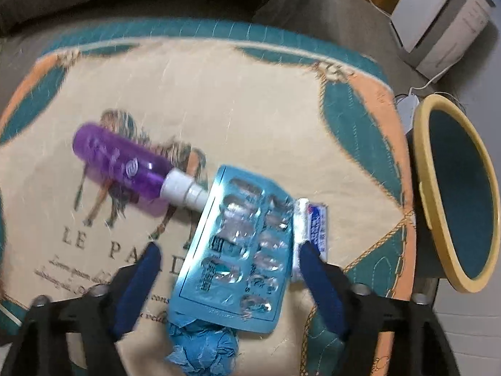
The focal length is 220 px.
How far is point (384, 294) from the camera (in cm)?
13.3
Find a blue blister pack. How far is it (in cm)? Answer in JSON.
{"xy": [235, 272], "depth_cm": 11.6}
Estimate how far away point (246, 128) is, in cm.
17.8
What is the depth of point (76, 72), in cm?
19.3
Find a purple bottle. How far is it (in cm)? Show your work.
Position in the image: (127, 162)
Edges: (130, 189), (149, 150)
Size in the image = √((149 − 130)² + (189 − 150)²) = 43 px
Actual size ≈ 2.9 cm
Depth = focal length × actual size ÷ size in the image = 220 × 2.9 ÷ 43 = 14.8 cm
